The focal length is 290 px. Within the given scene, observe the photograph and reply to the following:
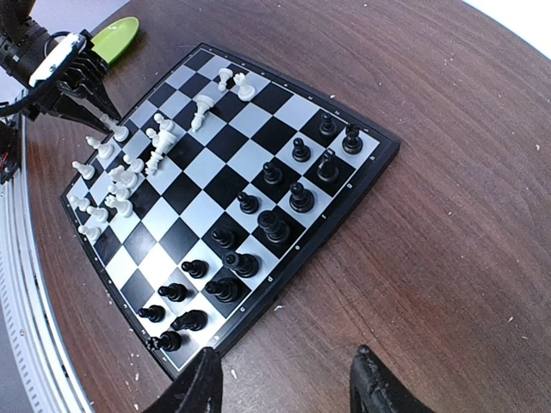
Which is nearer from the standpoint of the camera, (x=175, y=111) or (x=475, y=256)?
(x=475, y=256)

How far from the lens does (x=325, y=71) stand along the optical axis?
293 millimetres

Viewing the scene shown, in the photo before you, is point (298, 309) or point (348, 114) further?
point (348, 114)

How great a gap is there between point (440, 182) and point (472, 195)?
32 millimetres

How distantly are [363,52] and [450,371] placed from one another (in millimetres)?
328

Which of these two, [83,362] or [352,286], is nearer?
[352,286]

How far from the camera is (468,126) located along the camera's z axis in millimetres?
238

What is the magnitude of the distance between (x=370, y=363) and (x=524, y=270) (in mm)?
212

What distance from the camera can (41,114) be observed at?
42.5cm

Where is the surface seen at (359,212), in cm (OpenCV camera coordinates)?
(6.5, 0.7, 23.5)

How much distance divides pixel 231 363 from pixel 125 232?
15.9 cm

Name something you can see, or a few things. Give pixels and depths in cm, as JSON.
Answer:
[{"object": "brown bench", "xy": [448, 216], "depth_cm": 21.7}]

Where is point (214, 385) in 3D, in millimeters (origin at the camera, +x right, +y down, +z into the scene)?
(-22, 60, 82)

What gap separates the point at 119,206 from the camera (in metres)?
0.255

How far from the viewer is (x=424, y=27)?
292mm

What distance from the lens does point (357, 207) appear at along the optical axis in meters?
0.237

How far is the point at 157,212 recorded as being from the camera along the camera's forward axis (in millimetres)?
258

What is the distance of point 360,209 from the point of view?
0.773 ft
